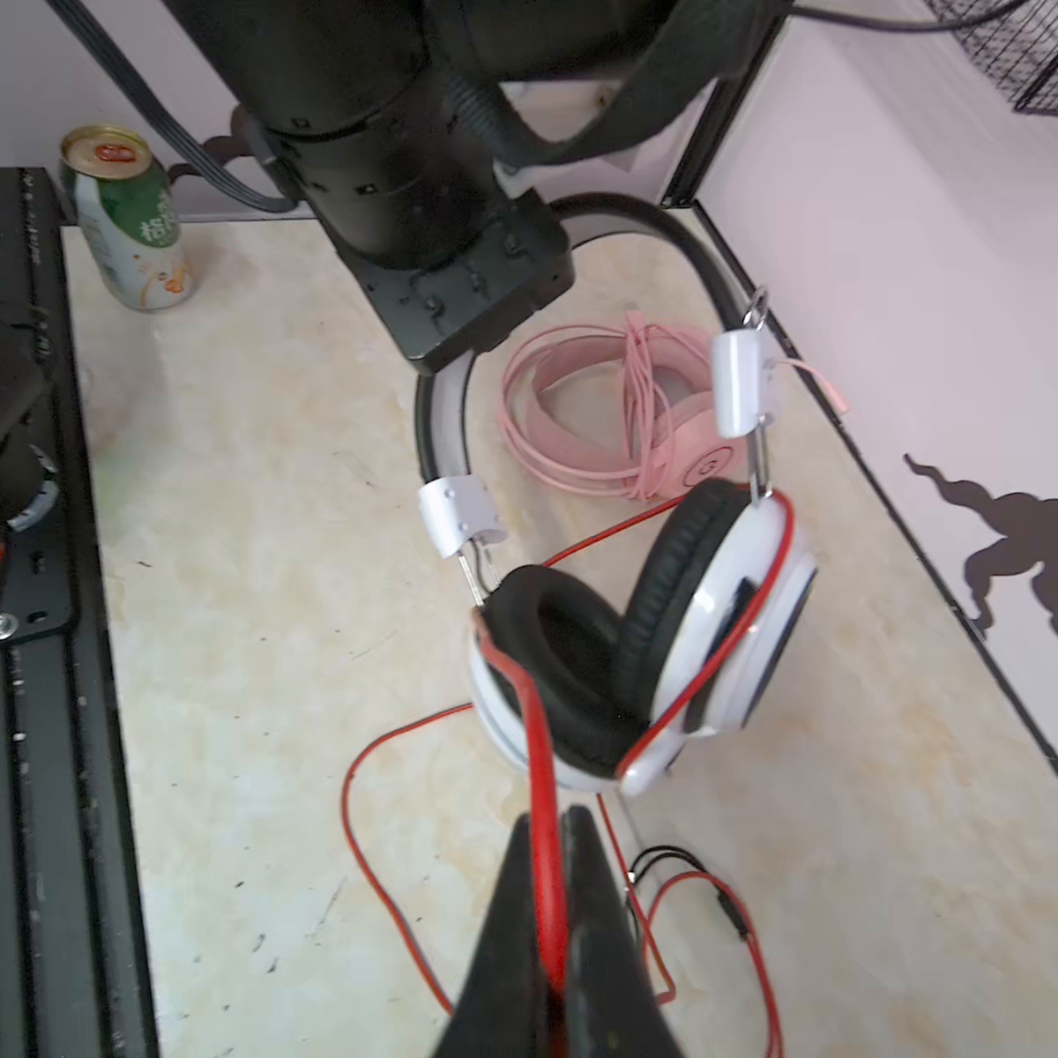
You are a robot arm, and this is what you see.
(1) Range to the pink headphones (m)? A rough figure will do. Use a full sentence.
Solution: The image puts the pink headphones at a depth of 0.50 meters.
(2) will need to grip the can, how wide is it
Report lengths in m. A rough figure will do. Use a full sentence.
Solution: A grasp on the can requires a jaw opening of about 0.07 meters.
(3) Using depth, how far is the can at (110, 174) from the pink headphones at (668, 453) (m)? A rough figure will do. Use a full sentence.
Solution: Going straight from the can at (110, 174) to the pink headphones at (668, 453) covers 0.44 meters.
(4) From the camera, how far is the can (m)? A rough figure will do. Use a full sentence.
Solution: The can is at a depth of 0.41 meters.
